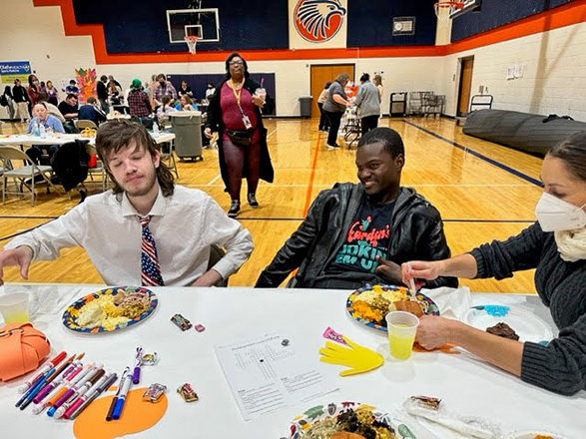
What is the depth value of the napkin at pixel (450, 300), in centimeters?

Estimated at 141.0 centimeters.

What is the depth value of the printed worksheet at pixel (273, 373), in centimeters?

Estimated at 113.6 centimeters.

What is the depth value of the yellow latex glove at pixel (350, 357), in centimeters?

Estimated at 117.7 centimeters.

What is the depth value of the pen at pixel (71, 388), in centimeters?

Estimated at 108.7 centimeters.

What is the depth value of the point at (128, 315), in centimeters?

Estimated at 133.6 centimeters.

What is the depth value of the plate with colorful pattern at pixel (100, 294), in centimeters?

Estimated at 144.0 centimeters.

